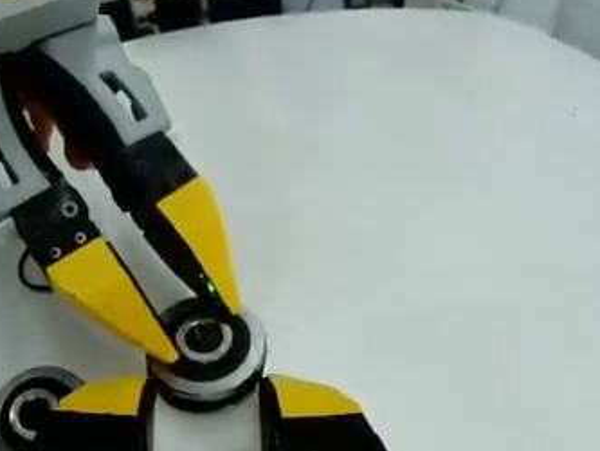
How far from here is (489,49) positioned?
1.728ft

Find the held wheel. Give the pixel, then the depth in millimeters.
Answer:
[208,345], 121 millimeters

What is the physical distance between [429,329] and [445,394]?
0.102ft

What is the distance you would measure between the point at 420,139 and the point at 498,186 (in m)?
0.071

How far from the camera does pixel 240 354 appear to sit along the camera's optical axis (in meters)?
0.120

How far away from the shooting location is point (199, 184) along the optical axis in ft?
0.415

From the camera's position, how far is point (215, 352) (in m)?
0.119

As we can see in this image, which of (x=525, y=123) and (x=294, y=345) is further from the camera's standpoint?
(x=525, y=123)

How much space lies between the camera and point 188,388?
0.111 metres

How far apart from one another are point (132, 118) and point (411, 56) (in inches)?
16.58

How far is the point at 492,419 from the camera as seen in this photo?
0.401ft

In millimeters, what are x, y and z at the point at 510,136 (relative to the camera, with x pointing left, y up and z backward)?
(-190, 70, -293)

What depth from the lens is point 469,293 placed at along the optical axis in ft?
0.557

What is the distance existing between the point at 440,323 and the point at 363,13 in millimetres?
674

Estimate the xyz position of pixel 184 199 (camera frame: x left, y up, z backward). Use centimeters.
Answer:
(3.8, 0.9, -12.3)

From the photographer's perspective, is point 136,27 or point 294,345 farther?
point 136,27

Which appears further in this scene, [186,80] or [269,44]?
[269,44]

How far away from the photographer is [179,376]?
0.371 feet
